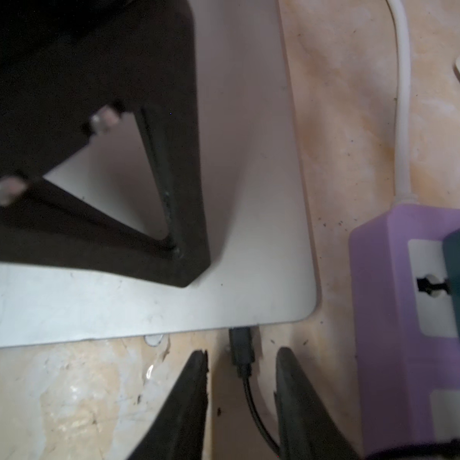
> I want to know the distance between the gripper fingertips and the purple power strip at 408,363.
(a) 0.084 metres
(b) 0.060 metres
(b) 0.060 metres
